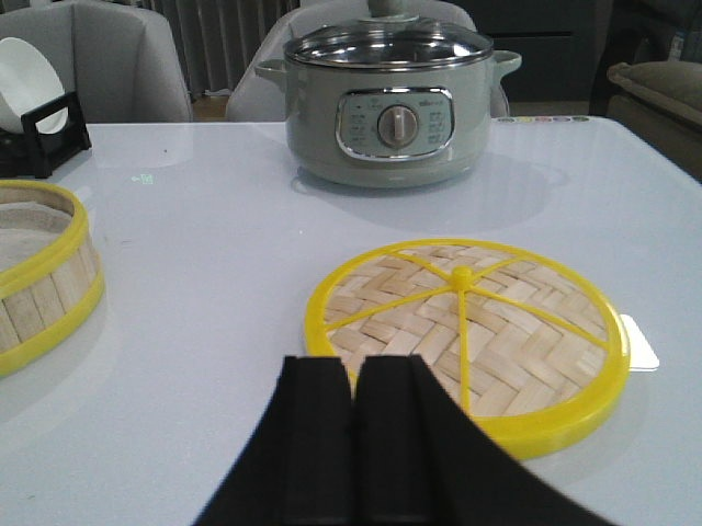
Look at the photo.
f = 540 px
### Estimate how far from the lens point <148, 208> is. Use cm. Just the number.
58.7

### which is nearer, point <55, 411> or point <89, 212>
point <55, 411>

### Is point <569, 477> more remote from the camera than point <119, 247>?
no

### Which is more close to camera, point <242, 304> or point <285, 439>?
point <285, 439>

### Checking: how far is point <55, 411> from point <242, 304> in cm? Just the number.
14.5

